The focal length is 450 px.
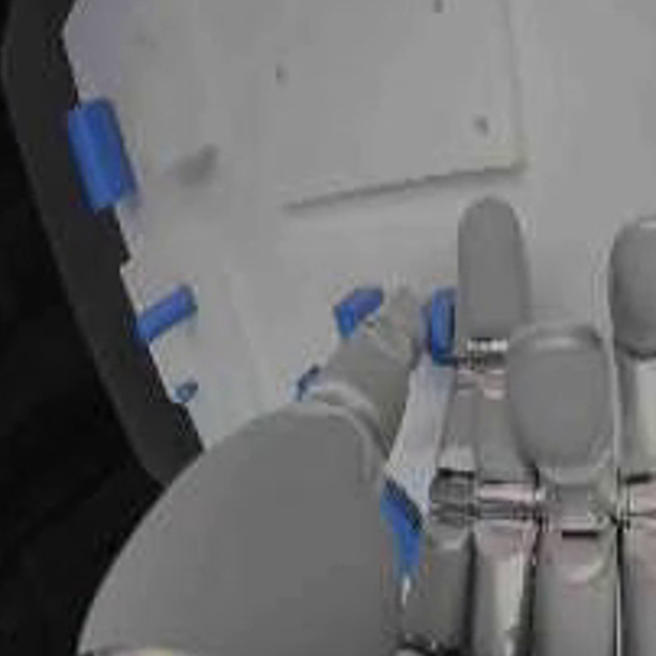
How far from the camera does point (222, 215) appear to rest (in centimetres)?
22.8

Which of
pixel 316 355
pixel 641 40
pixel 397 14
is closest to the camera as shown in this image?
pixel 641 40

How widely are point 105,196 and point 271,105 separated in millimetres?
167

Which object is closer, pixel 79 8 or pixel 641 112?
pixel 641 112

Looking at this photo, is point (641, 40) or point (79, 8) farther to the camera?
point (79, 8)

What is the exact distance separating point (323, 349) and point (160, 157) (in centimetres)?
11.4

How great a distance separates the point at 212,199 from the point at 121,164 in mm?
98

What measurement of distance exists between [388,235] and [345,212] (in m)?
0.020

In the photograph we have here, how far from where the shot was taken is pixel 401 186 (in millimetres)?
150

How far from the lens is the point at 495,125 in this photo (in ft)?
0.369

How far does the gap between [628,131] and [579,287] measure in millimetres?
40

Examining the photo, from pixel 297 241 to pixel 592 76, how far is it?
13.0cm

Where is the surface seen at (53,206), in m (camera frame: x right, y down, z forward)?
(-0.349, -0.131, 0.503)

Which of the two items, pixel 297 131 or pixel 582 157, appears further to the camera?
pixel 297 131

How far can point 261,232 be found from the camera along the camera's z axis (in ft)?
0.692

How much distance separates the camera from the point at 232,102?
19.1 centimetres

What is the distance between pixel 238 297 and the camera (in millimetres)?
244

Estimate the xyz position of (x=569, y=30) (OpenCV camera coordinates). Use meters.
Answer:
(0.060, -0.065, 0.095)

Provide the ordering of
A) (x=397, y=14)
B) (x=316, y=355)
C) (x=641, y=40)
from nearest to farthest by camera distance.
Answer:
(x=641, y=40)
(x=397, y=14)
(x=316, y=355)

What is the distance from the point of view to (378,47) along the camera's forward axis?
5.06 inches

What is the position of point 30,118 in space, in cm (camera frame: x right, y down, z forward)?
(-36.5, -21.2, 46.2)

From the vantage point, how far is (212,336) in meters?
0.268

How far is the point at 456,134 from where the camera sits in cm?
12.1
